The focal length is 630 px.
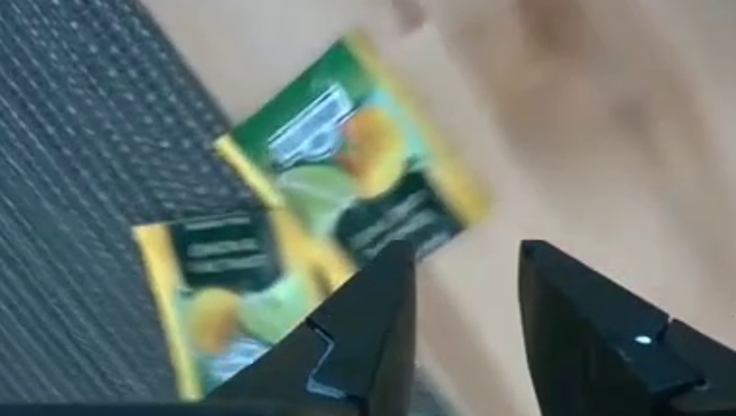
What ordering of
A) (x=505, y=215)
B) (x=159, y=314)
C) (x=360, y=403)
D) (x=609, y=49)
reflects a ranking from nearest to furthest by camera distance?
1. (x=360, y=403)
2. (x=609, y=49)
3. (x=505, y=215)
4. (x=159, y=314)

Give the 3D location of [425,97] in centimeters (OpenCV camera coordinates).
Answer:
(1.9, -3.6, 20.6)

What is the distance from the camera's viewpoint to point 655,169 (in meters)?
0.19

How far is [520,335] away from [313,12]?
132mm

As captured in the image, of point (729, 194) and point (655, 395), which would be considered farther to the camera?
point (729, 194)

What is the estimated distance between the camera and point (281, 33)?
0.694 feet

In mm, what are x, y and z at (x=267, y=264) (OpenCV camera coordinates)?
(-36, 20, 233)

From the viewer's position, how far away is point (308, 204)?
0.730 feet

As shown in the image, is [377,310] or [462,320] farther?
[462,320]

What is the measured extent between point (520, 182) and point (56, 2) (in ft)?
0.57

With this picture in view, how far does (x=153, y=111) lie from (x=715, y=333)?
0.21 meters

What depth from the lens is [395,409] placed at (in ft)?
0.26

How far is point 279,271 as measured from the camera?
0.23 metres

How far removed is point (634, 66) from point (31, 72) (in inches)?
8.36

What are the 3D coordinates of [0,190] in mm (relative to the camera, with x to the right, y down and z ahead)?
(-143, -7, 256)

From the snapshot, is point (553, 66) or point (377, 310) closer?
point (377, 310)

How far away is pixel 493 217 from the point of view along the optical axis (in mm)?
212

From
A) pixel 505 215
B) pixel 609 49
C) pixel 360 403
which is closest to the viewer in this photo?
pixel 360 403

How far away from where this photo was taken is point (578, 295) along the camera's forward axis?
0.08 meters

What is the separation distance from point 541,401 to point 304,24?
15.3 cm

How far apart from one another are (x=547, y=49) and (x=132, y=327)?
191mm

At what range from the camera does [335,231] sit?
0.22 metres

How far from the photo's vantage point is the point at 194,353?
253 mm
